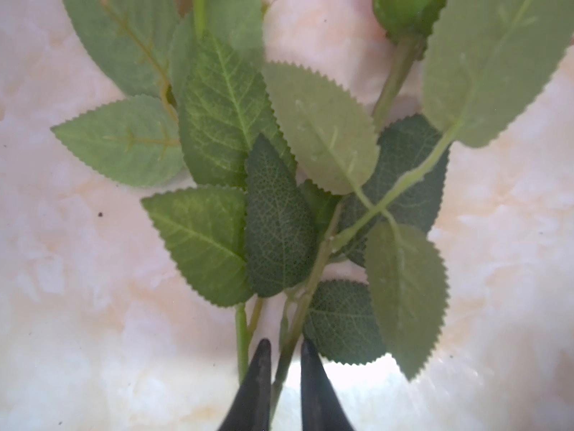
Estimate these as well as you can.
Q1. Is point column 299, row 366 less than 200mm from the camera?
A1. yes

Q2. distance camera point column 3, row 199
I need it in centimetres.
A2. around 10.8cm

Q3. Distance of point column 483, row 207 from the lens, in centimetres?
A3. around 10.0cm

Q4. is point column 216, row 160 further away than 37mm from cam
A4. yes

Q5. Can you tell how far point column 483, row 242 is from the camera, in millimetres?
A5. around 101mm

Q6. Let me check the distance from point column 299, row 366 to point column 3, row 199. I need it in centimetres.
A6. around 15.2cm

